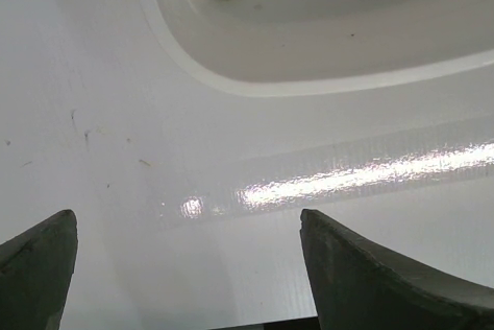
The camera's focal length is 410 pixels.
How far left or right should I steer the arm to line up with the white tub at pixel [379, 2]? Right 122 mm
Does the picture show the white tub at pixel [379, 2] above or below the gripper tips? Above
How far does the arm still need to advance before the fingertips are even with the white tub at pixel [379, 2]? ~163 mm
